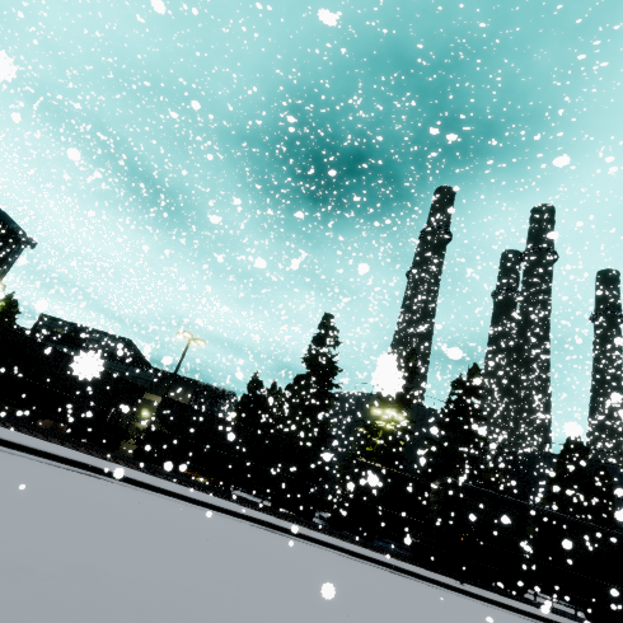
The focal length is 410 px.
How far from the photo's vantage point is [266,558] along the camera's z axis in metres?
7.55

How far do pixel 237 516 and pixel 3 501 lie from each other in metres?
10.6

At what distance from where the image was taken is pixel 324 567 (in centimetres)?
943

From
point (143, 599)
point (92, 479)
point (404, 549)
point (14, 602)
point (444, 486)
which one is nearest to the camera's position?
point (14, 602)

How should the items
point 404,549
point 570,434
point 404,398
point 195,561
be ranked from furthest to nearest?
point 404,398, point 404,549, point 195,561, point 570,434

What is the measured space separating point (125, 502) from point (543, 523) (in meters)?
26.8

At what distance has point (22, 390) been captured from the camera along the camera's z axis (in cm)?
2069

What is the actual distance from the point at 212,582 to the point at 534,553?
41.2 metres

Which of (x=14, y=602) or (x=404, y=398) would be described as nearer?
(x=14, y=602)

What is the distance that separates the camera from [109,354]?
1422 inches

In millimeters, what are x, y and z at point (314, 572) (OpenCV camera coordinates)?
(45, 5286, 8060)

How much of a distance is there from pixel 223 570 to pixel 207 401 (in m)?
34.9

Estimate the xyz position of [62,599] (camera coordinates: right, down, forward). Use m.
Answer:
(-1.66, 1.93, 2.58)

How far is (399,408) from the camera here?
3536 cm

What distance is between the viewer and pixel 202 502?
43.9 feet

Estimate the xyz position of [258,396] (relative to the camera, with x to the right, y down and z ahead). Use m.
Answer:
(-4.78, 7.66, 35.76)

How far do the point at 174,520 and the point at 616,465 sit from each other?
45.9 meters

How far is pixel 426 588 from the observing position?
14.0 meters

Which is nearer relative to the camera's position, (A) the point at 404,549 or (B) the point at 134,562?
(B) the point at 134,562

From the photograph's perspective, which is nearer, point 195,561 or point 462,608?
point 195,561

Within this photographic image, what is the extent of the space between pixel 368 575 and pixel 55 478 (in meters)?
8.50

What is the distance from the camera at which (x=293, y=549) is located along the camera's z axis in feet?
35.6

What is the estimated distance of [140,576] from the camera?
365 centimetres
